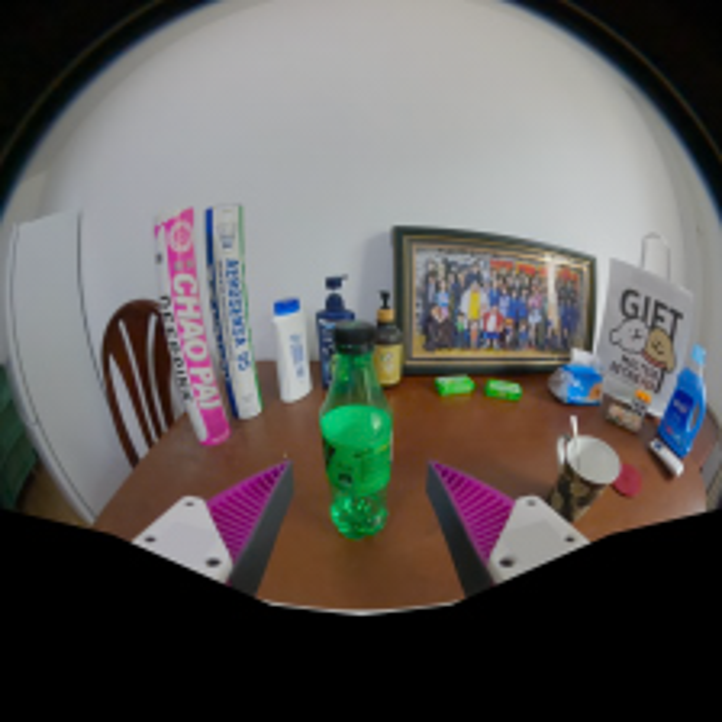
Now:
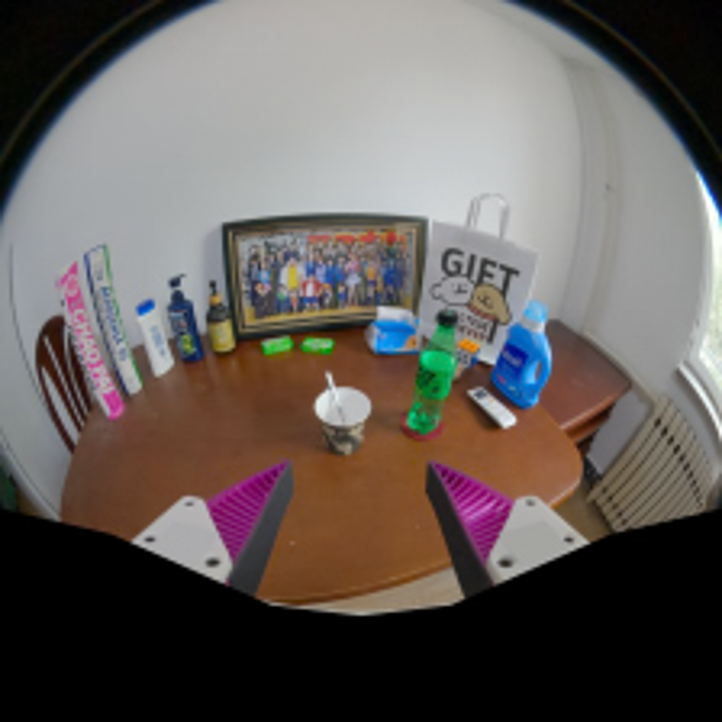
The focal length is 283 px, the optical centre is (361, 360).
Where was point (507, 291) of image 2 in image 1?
[674, 336]
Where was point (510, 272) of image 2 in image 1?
[677, 316]
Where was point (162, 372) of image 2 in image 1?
[295, 397]
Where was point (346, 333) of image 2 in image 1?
[529, 379]
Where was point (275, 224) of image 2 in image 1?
[453, 238]
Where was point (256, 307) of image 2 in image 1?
[428, 336]
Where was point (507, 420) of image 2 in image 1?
[678, 469]
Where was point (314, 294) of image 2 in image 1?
[495, 329]
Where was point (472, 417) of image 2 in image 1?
[654, 469]
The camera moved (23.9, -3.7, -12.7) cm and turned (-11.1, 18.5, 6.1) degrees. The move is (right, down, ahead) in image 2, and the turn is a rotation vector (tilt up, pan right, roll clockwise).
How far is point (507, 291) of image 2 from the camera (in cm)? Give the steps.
In image 1: (674, 336)
Lens distortion: too large to triangulate
Depth ≈ 62.9 cm
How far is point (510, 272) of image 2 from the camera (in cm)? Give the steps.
In image 1: (677, 316)
Lens distortion: too large to triangulate
Depth ≈ 60.2 cm
